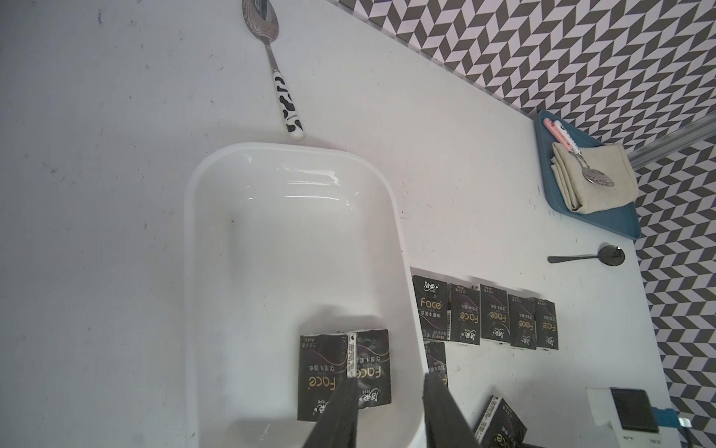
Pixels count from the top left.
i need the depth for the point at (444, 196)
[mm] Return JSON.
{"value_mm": 375}
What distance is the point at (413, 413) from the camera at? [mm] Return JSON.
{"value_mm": 213}
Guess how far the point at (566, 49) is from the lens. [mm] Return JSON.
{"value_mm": 453}
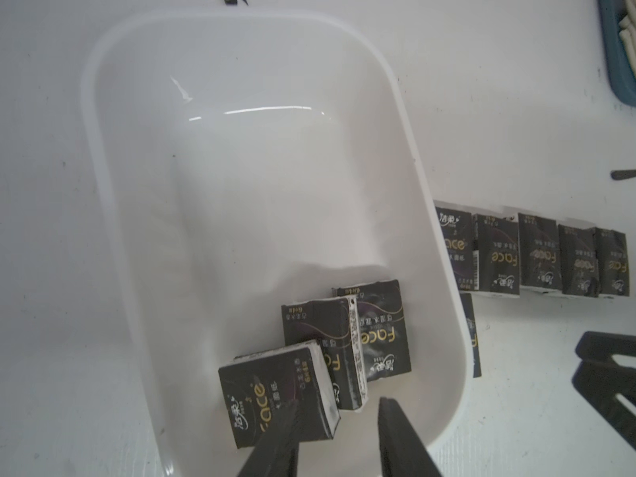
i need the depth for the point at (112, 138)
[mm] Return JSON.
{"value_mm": 126}
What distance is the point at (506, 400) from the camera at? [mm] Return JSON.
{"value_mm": 235}
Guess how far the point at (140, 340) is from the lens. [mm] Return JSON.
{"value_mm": 112}
